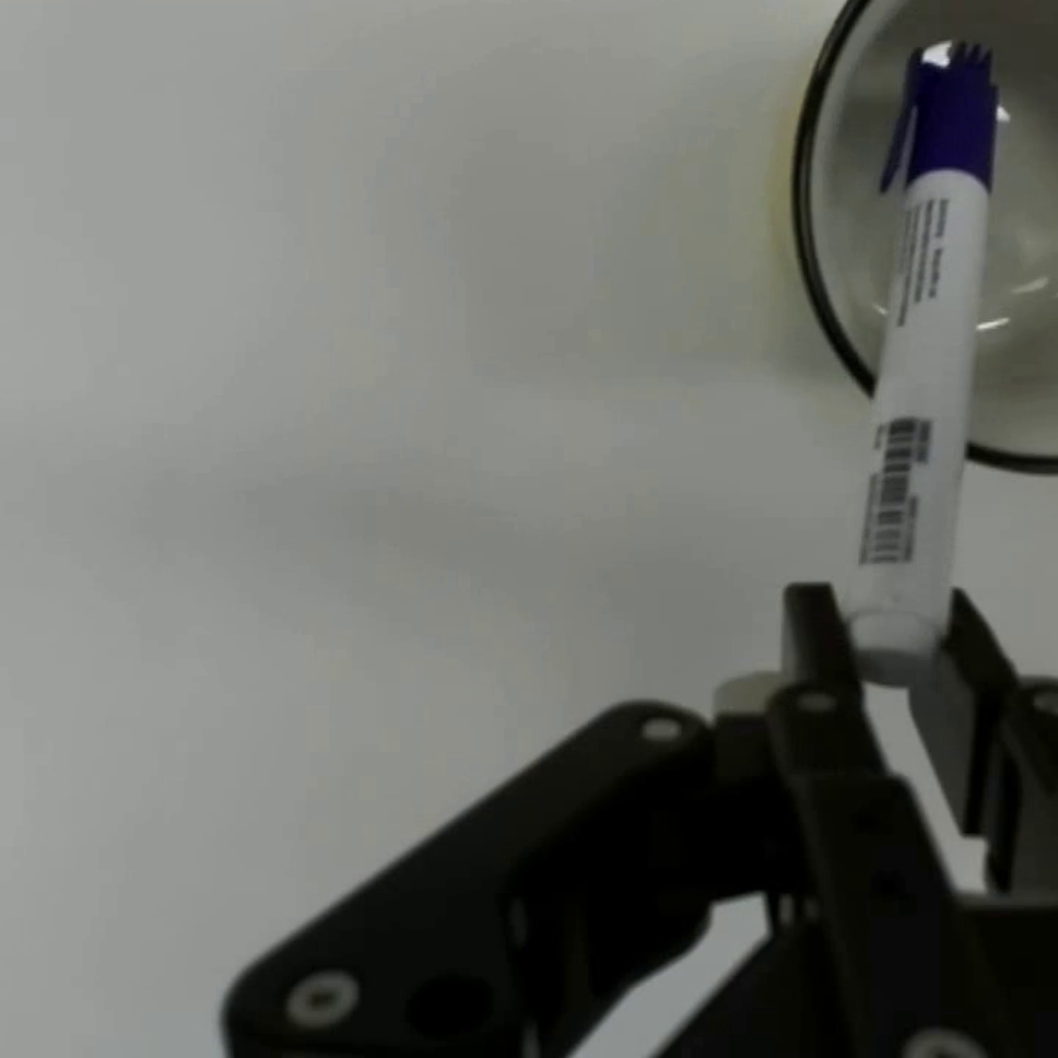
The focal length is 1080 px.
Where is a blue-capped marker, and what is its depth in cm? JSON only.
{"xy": [894, 592], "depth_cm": 15.6}
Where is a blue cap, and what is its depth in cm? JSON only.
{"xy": [947, 115], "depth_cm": 19.1}
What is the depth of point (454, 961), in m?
0.088
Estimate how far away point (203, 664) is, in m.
0.290
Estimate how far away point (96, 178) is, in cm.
25.0
